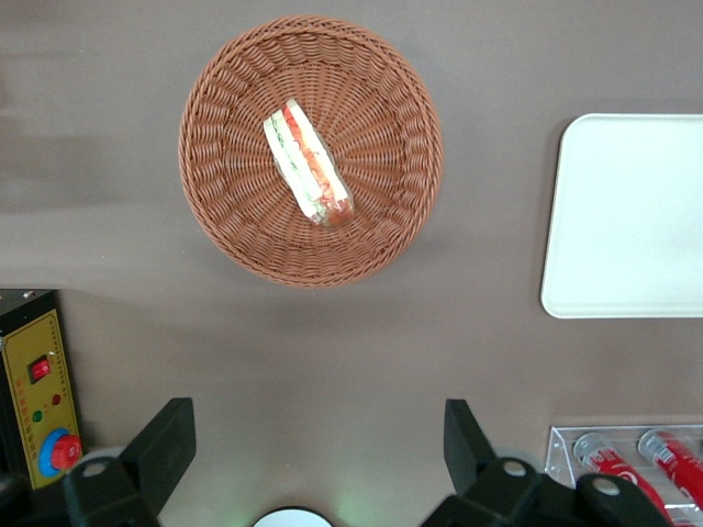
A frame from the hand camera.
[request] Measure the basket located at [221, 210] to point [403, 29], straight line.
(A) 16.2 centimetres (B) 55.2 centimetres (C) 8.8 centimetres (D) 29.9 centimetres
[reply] D
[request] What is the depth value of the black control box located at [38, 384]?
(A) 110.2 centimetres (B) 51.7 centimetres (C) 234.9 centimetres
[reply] B
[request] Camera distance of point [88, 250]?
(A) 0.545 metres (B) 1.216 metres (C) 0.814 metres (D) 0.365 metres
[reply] A
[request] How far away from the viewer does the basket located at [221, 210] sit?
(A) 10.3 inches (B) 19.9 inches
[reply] B
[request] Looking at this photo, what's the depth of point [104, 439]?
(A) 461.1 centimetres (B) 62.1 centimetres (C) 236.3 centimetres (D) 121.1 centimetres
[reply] B
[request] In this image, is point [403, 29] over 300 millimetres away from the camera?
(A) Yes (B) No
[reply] A
